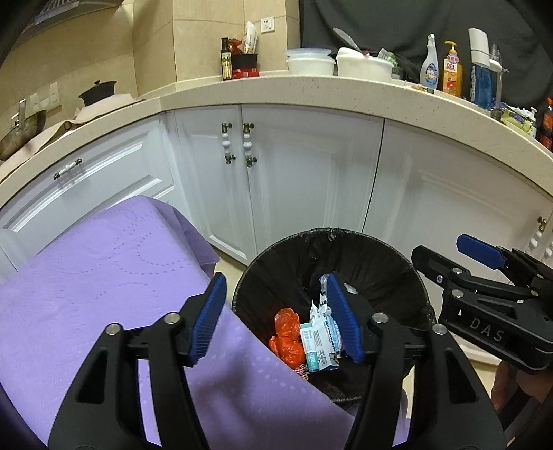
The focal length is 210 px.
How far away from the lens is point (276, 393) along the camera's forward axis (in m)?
0.117

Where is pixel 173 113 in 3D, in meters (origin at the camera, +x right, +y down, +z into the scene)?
(-0.377, -0.397, 0.628)

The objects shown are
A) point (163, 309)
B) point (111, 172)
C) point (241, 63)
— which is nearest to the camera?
point (163, 309)

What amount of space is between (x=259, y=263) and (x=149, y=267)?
16.2 centimetres

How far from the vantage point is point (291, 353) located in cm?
28.9

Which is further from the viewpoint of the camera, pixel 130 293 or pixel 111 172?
pixel 111 172

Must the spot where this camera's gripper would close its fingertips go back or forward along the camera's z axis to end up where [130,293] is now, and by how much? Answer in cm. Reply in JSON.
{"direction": "forward", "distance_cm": 4.8}

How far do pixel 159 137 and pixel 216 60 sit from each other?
1.618ft

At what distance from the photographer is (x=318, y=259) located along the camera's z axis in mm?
381

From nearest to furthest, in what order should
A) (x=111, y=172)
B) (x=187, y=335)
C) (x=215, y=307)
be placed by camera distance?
(x=187, y=335) < (x=215, y=307) < (x=111, y=172)

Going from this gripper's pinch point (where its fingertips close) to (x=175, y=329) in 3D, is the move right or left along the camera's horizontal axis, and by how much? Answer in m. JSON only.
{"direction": "left", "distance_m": 0.038}

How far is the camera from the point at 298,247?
0.361m

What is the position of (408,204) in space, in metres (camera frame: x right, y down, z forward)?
(0.264, -0.038, 0.372)

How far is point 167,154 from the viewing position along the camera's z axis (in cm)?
75.1

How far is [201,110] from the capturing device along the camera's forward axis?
549 millimetres

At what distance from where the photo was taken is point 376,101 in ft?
0.923

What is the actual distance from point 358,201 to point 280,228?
10.52 inches

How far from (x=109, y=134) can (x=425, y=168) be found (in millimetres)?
880

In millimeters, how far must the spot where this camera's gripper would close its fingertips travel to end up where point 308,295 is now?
309

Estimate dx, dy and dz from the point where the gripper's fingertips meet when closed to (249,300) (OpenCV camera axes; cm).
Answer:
(-4.1, 7.6, 16.2)

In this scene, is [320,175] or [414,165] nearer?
[414,165]

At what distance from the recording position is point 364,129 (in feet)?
1.149

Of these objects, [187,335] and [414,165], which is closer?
[187,335]

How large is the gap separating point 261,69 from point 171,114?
57.8 centimetres

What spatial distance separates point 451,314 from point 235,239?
806 mm

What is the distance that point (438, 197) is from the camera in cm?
32.2

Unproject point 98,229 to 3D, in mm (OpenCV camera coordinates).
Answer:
(-303, 10, 266)
